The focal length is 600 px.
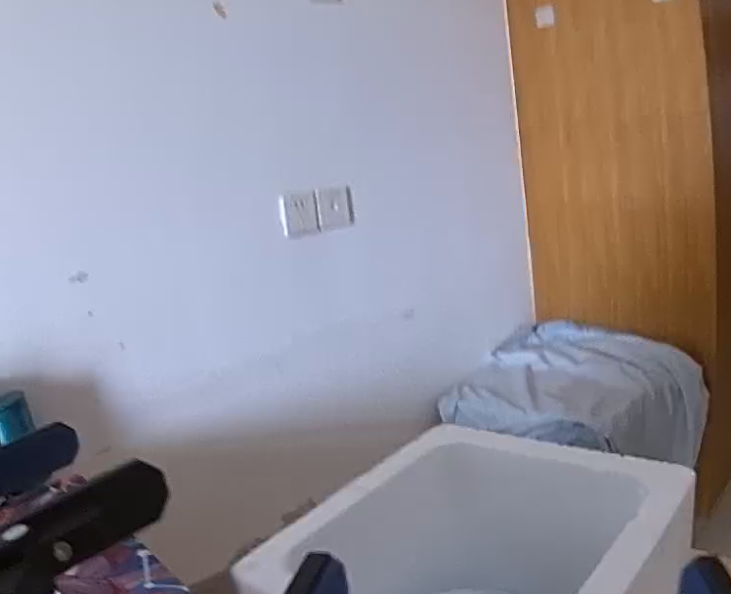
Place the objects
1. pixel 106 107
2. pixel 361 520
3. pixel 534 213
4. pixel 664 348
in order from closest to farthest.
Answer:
pixel 361 520 < pixel 106 107 < pixel 664 348 < pixel 534 213

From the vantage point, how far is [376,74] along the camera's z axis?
4.469 feet

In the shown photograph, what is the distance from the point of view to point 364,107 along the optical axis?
1.34 m

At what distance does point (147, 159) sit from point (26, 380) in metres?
0.43

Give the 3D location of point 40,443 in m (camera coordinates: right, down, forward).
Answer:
(-0.137, 0.051, 0.216)

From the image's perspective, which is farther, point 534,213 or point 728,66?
point 534,213

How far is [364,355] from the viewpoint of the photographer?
1383 millimetres

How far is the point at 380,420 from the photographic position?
4.665 feet

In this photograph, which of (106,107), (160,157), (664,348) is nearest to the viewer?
(106,107)

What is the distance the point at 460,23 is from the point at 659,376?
42.77 inches

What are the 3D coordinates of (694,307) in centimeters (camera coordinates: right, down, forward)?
(86.0, 0.5, 141.8)

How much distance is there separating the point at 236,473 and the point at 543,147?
1211mm

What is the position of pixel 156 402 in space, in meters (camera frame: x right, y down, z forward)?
(-0.396, 0.177, 1.064)

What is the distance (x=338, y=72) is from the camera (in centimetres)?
129.1

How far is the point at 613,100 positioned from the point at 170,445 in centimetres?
135.7

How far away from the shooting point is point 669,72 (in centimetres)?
132.8

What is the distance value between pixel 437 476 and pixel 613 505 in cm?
11.2

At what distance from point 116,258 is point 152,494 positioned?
945 mm

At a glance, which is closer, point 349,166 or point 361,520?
point 361,520

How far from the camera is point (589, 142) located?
1552 millimetres

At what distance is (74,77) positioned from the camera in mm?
928

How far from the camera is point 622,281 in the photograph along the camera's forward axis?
5.157 ft

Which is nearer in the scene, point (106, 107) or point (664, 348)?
point (106, 107)
